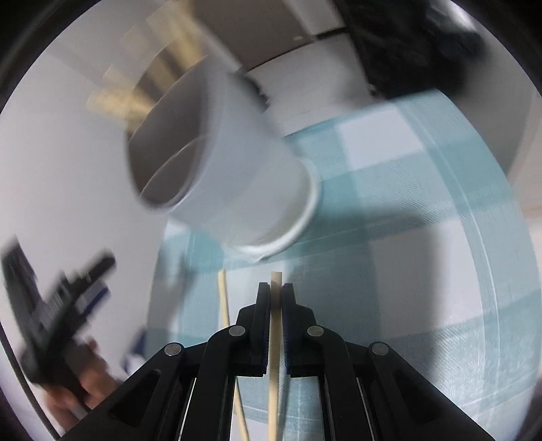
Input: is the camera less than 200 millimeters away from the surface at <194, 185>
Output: yes
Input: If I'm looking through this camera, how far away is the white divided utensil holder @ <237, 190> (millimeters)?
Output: 130 millimeters
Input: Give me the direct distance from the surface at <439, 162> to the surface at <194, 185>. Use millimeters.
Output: 180 millimeters
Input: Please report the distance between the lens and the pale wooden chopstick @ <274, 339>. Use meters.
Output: 0.113 meters
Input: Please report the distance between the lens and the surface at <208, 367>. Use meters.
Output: 0.058 meters
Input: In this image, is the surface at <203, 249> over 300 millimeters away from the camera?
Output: no
